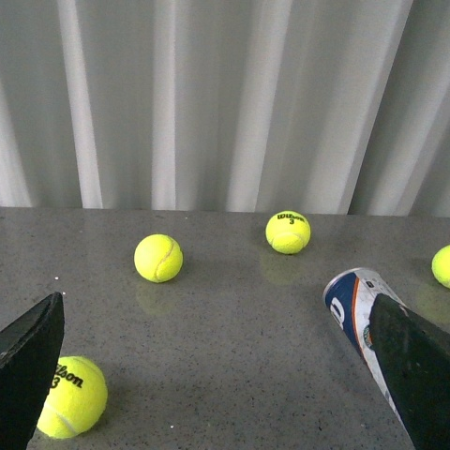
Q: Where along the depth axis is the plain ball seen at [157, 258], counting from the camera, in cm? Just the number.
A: 49.6
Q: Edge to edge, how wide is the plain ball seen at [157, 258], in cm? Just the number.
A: 6.6
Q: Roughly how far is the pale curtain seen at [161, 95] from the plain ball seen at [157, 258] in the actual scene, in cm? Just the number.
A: 27.8
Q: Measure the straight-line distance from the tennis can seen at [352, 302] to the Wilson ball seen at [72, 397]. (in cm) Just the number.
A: 28.3
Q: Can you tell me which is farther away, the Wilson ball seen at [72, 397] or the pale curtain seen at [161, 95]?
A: pale curtain
